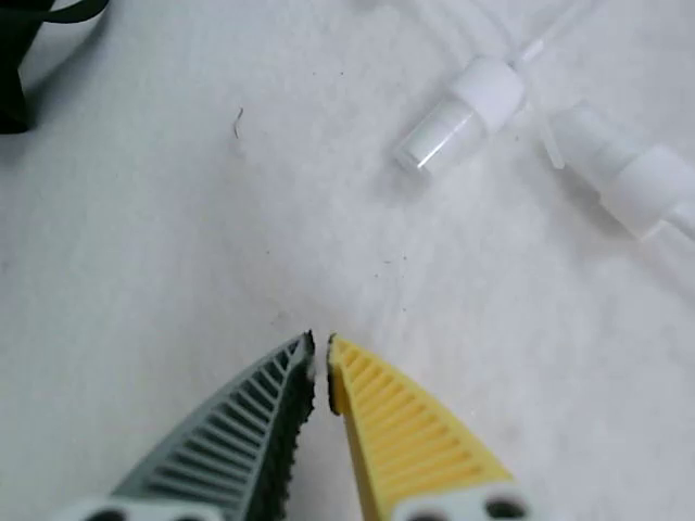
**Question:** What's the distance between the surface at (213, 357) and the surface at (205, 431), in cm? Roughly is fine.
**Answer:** roughly 8 centimetres

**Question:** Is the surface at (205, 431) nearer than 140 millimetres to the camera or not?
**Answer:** yes

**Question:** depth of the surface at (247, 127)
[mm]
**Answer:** roughly 201 millimetres

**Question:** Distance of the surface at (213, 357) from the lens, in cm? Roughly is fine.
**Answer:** roughly 18 centimetres

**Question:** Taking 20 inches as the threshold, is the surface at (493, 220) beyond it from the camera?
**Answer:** no

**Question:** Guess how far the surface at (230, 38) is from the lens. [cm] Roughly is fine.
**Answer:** roughly 22 centimetres

